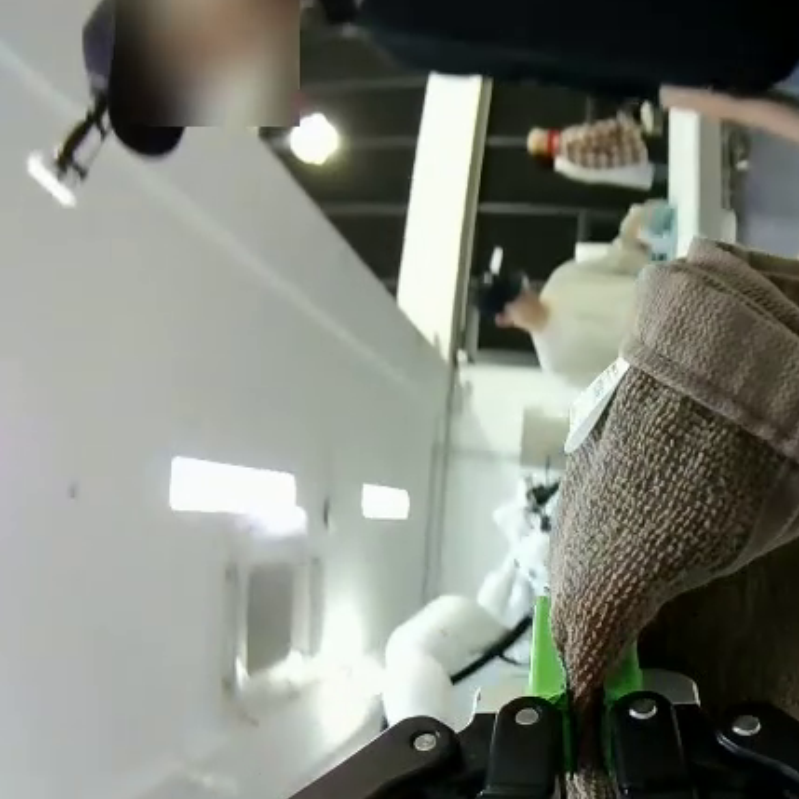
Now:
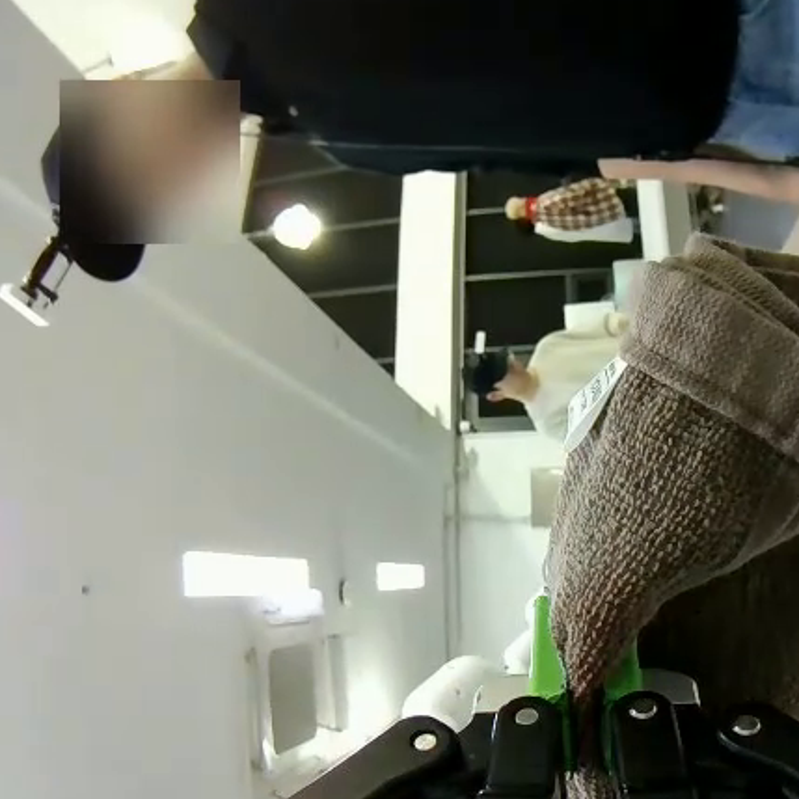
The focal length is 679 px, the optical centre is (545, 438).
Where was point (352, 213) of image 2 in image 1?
[370, 131]
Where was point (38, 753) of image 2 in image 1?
[10, 661]
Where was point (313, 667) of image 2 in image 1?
[292, 589]
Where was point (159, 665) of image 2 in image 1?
[138, 576]
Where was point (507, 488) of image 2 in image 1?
[500, 425]
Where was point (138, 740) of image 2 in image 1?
[112, 651]
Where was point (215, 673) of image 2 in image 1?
[193, 587]
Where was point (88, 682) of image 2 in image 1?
[66, 590]
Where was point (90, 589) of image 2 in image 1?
[77, 491]
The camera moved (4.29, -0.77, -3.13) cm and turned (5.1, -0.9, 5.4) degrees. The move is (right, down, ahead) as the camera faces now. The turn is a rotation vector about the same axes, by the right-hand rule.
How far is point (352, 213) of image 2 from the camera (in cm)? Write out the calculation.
Same point in image 1: (370, 131)
Lens distortion: too large to triangulate
Depth by eye ≈ 497.9 cm
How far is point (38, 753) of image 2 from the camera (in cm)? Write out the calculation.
Same point in image 1: (10, 661)
Lens distortion: too large to triangulate
Depth by eye ≈ 166.1 cm
